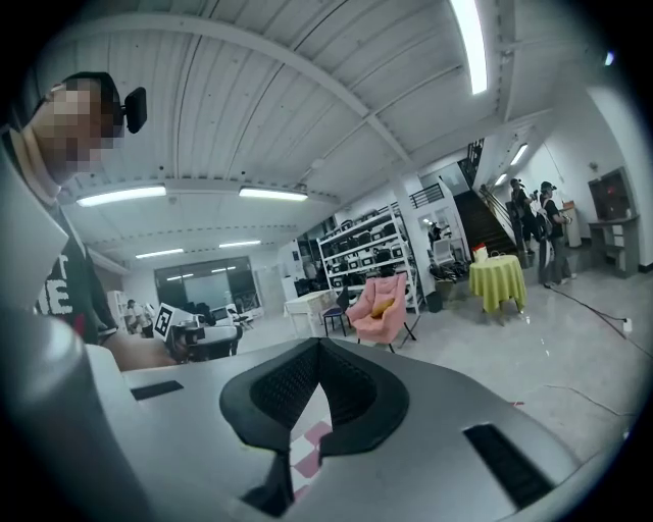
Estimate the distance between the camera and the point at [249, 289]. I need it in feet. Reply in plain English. Estimated at 15.2 feet.
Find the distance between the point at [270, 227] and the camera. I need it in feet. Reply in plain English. About 14.2 feet.
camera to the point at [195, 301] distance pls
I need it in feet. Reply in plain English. Roughly 12.2 feet.
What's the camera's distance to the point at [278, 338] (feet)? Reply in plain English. It's 9.5 feet away.
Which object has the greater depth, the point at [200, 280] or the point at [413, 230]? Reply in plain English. Looks like the point at [200, 280].
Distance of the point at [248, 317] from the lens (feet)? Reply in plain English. The camera is 14.1 feet from the point at [248, 317].
